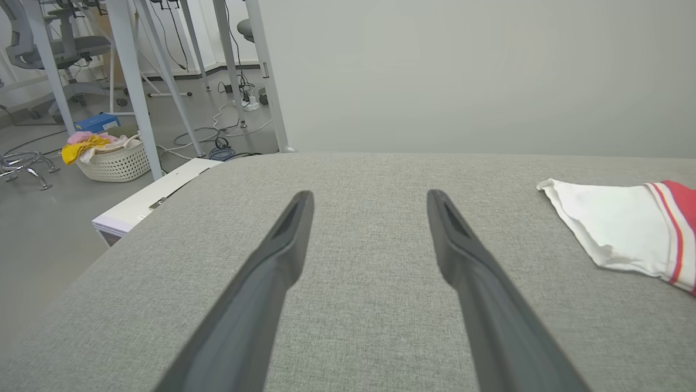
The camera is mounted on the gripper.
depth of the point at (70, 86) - 2014 millimetres
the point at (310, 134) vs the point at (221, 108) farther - the point at (221, 108)
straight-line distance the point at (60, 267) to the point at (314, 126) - 842 millimetres
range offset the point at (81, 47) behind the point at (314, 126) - 1191 millimetres
